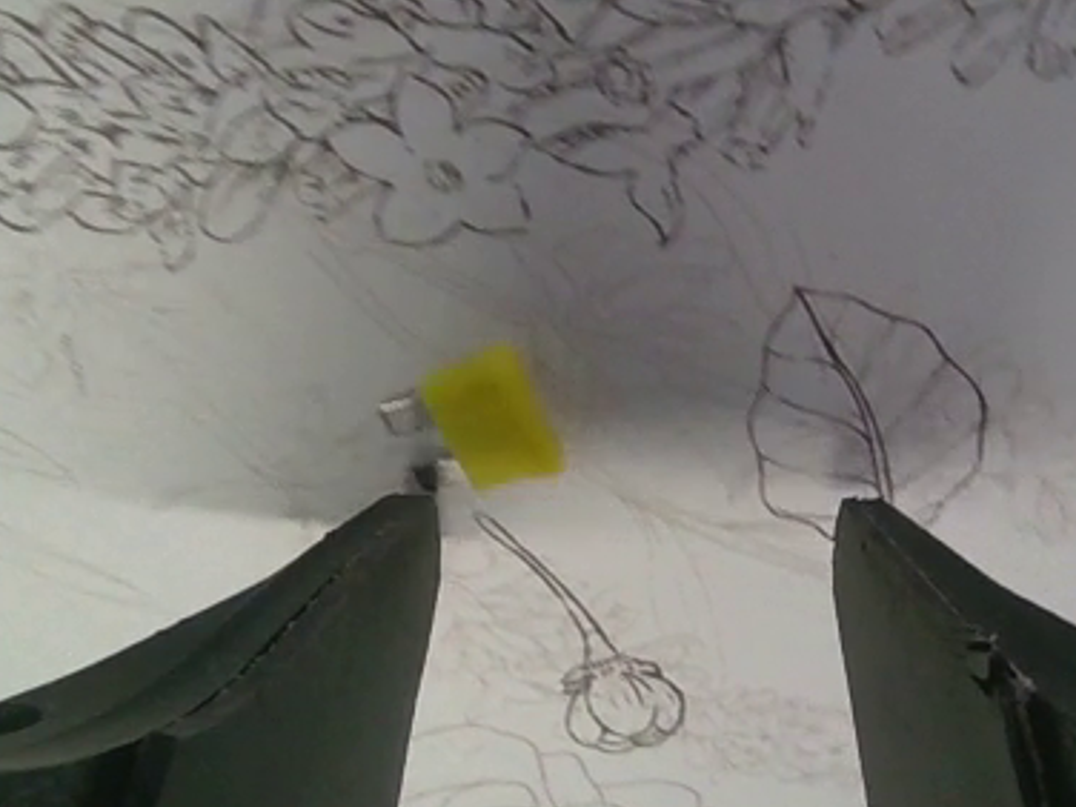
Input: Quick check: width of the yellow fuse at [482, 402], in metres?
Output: 0.014 metres.
